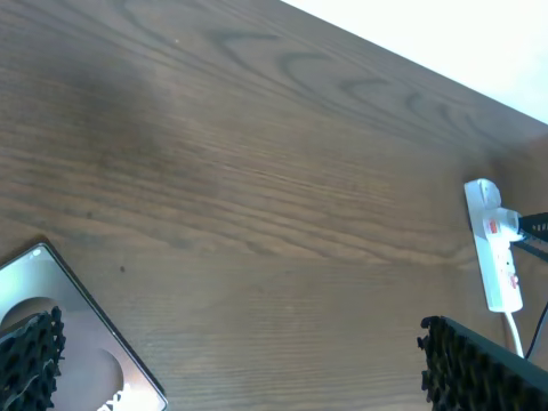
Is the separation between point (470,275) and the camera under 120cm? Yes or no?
Yes

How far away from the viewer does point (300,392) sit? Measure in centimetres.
Around 36.8cm.

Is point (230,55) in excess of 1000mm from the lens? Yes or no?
No

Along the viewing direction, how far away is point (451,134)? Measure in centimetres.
Depth: 65.4cm.

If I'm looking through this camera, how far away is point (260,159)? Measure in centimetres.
The camera is 41.7cm from point (260,159).

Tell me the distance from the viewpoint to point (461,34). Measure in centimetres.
It's about 60.1cm away.

